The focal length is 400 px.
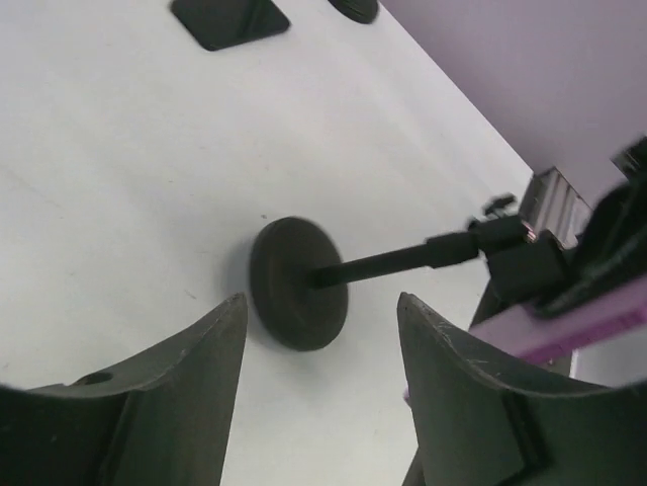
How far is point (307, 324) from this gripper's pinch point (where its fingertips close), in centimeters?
18.0

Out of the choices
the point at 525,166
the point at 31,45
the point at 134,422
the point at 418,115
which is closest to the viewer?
the point at 134,422

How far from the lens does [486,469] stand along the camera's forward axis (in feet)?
0.22

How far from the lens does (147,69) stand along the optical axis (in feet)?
1.23

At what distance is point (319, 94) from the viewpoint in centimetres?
49.5

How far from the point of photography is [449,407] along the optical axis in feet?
0.27

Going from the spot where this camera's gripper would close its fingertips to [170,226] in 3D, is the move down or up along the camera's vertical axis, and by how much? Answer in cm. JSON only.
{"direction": "up", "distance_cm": 3.4}

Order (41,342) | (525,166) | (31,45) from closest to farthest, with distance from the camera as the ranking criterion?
(41,342), (31,45), (525,166)

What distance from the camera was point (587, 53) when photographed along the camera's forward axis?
0.66 metres

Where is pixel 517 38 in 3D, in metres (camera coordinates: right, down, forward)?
(0.336, -0.366, 0.691)

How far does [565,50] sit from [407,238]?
0.49 m

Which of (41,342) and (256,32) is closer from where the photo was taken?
(41,342)

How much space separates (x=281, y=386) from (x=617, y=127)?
740 mm

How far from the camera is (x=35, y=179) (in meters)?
0.28

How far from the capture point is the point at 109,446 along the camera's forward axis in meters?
0.06

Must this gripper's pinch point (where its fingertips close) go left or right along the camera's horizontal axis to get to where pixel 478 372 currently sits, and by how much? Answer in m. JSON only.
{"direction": "right", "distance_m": 0.030}

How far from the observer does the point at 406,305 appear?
0.13 m

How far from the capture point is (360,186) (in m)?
0.46

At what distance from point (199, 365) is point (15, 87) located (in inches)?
13.29

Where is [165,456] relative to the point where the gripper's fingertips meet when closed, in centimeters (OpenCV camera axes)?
(-2.7, 2.0, -7.9)

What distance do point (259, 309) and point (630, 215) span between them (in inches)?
9.81

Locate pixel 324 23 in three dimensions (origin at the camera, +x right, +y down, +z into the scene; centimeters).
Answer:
(-0.4, -32.3, 57.0)

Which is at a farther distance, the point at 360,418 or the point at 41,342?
the point at 360,418

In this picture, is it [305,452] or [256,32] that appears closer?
[305,452]

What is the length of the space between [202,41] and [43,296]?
0.31 meters

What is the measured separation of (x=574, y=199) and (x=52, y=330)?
2.788 ft

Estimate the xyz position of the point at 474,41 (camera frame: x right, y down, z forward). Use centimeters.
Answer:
(27.4, -38.0, 72.5)
